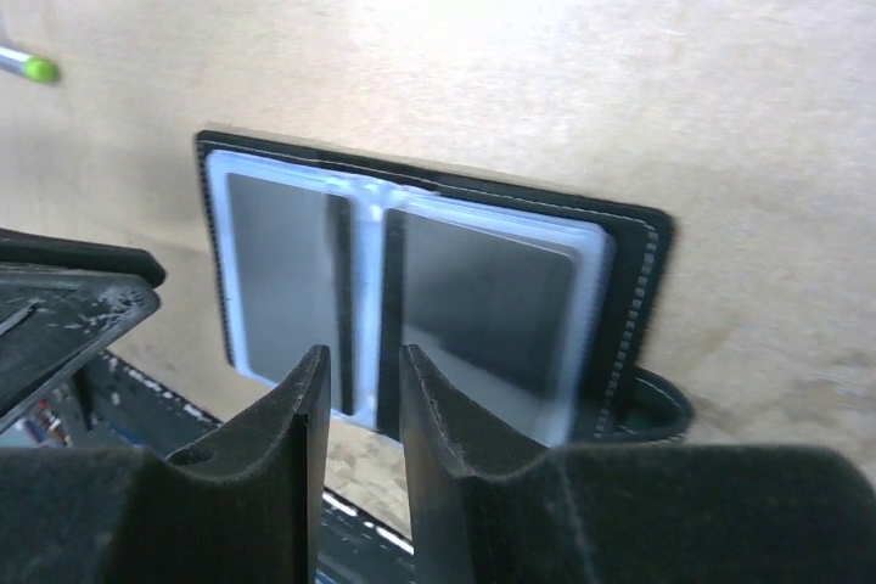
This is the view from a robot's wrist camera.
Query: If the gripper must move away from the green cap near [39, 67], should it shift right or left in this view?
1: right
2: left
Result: 1: right
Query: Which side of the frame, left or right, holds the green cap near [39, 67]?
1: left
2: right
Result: 1: left
